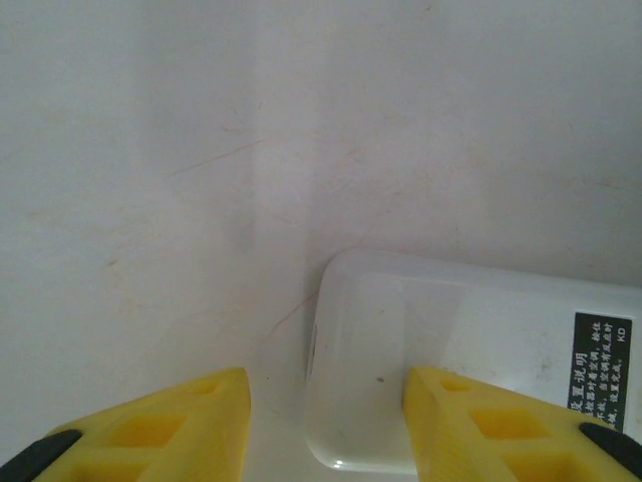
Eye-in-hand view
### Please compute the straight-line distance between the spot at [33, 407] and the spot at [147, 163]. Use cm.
7

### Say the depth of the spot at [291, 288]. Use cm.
11

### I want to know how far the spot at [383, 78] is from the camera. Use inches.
5

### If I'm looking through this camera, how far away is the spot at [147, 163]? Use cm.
10

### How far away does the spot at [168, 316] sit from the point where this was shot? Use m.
0.10

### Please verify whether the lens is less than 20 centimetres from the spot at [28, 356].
Yes

